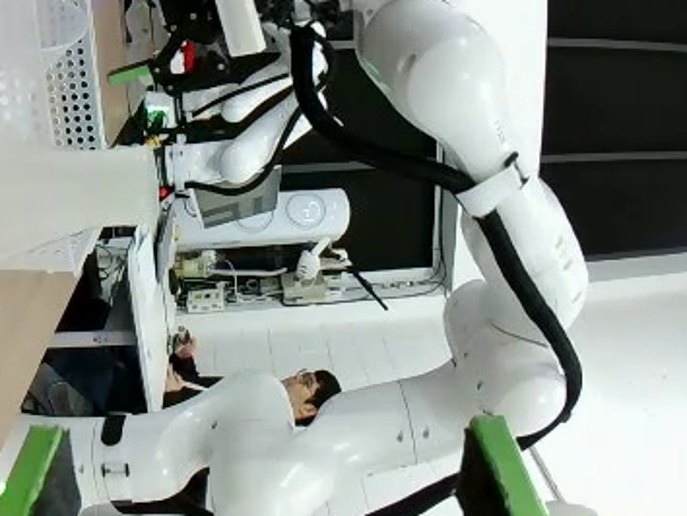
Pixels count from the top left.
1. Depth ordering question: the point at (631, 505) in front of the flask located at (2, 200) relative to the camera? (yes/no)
No.
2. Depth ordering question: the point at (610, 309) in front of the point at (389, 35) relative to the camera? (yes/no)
No.
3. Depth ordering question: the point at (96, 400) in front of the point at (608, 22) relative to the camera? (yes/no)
Yes.
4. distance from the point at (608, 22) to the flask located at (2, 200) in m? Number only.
4.89
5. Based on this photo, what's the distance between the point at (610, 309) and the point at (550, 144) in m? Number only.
1.28
